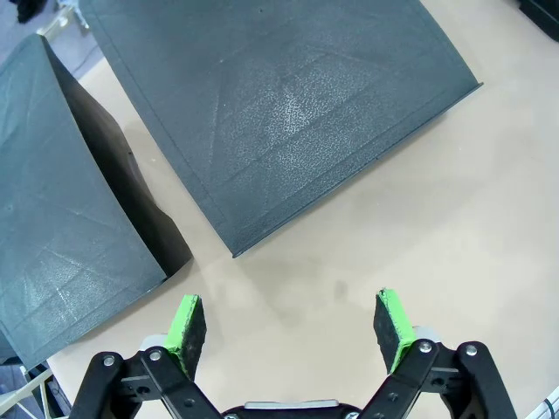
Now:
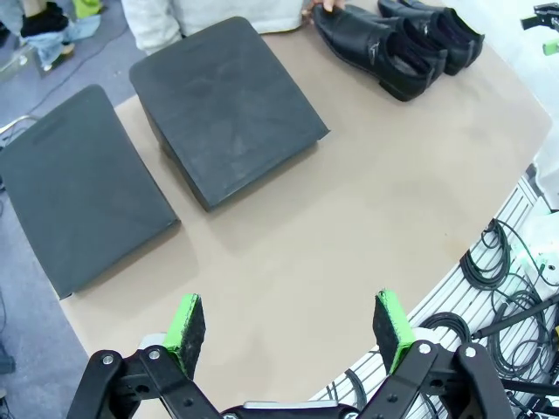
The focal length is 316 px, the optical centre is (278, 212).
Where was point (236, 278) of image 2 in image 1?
[289, 363]
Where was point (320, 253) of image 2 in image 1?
[443, 322]
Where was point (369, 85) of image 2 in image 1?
[509, 11]
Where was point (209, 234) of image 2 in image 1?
[242, 282]
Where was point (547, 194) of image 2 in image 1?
out of view
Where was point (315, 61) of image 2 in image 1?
out of view
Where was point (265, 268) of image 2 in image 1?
[342, 348]
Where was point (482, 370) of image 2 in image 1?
on the gripper
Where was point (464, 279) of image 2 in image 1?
out of view
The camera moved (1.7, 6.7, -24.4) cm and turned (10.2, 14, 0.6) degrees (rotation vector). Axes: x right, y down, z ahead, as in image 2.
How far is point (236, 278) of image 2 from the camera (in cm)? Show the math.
Same point in image 1: (289, 363)
Lens distortion: too large to triangulate
Depth ≈ 45.4 cm
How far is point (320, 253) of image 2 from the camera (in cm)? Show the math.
Same point in image 1: (443, 322)
Lens distortion: too large to triangulate
Depth ≈ 47.5 cm
